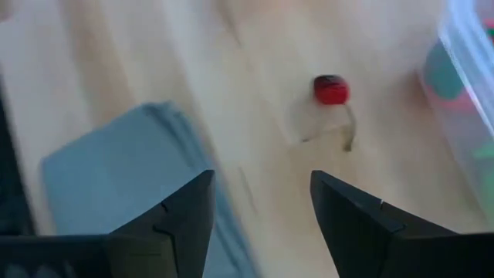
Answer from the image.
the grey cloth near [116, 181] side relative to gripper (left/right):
Left
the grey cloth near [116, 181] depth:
16 cm
